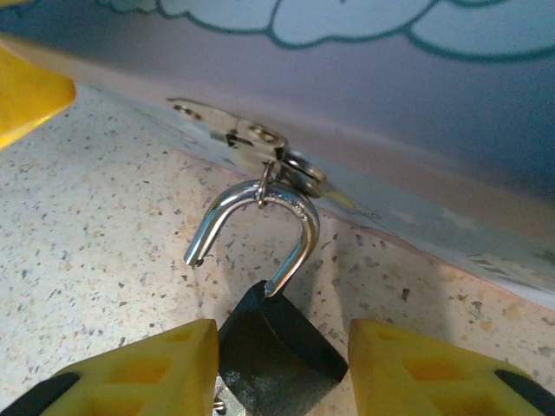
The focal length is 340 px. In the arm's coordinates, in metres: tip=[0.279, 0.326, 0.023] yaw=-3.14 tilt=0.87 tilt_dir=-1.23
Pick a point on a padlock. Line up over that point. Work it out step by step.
Padlock: pixel (280, 366)
Spot straight below the gripper: (283, 337)
Gap right in the image ≈ 0.000 m
Gap up in the image ≈ -0.007 m
Image right, in the arm's axes = (cos(yaw), sin(yaw)) = (cos(-3.14), sin(-3.14)) = (-1.000, -0.002)
Image up, in the arm's axes = (-sin(yaw), cos(yaw)) = (0.002, -1.000)
Move = gap right × image right + gap up × image up = 0.000 × (-1.000, -0.002) + (-0.007) × (0.002, -1.000) = (0.000, 0.007) m
New position = tip + move = (0.279, 0.326) + (0.000, 0.007) = (0.279, 0.333) m
Distance to move = √(0.000² + 0.007²) = 0.007 m
Lined up to begin with (within 0.02 m)? 0.007 < 0.02, so yes
